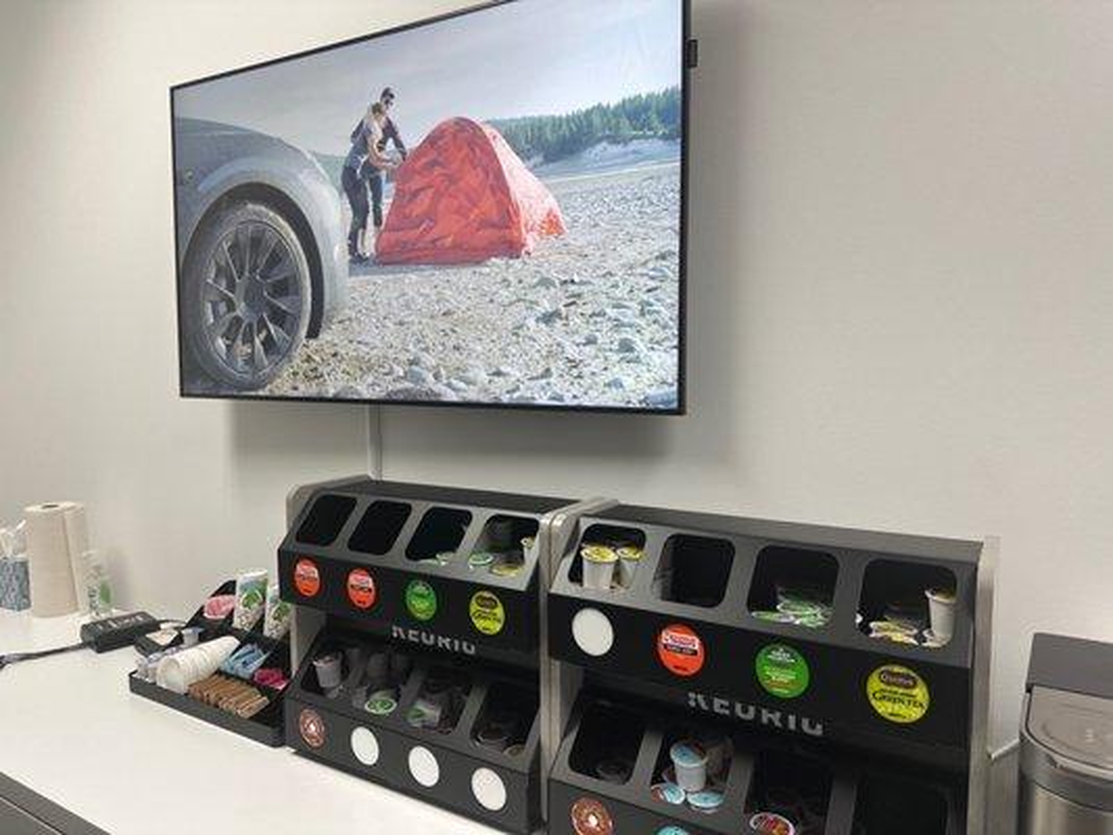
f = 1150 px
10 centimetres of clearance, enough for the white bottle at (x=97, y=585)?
Yes.
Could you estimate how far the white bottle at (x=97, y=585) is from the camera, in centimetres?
Maybe 222.5 centimetres.
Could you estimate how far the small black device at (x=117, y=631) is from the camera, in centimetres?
It's about 203.8 centimetres away.
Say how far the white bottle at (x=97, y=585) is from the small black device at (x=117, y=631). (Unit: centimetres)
Roughly 22.5 centimetres in a straight line.
